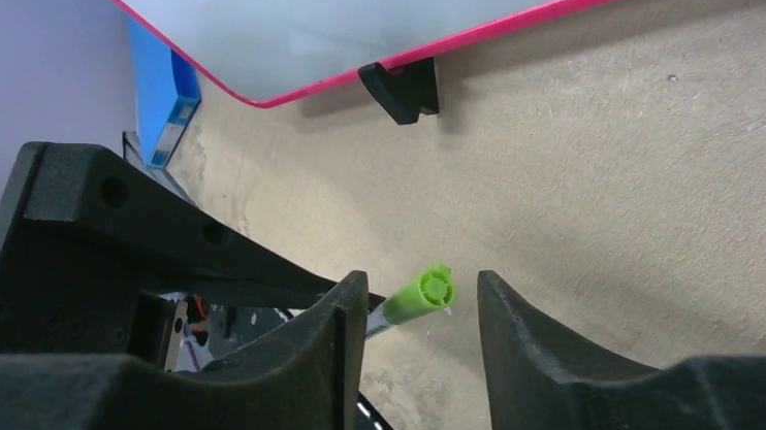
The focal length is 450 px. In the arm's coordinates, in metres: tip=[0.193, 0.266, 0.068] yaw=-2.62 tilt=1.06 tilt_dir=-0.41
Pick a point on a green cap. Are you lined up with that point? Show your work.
Green cap: pixel (426, 295)
Going straight down, the gripper lands at: (527, 257)
Gap right in the image ~ 0.016 m, ignoring height (the point only appears left of the landing spot because of the viewpoint)
Gap up in the image ~ 0.000 m
Image right, in the arm's axes = (cos(yaw), sin(yaw)) = (cos(-2.62), sin(-2.62)) = (-0.867, -0.498)
Image up, in the arm's axes = (-sin(yaw), cos(yaw)) = (0.498, -0.867)
Move = gap right * image right + gap up * image up = 0.016 * (-0.867, -0.498) + 0.000 * (0.498, -0.867) = (-0.014, -0.008) m
New position = tip + move = (0.193, 0.266) + (-0.014, -0.008) = (0.179, 0.258) m
Length of the move = sqrt((-0.014)**2 + (-0.008)**2) = 0.016 m
Lined up (within 0.02 m)? 0.016 < 0.02, so yes
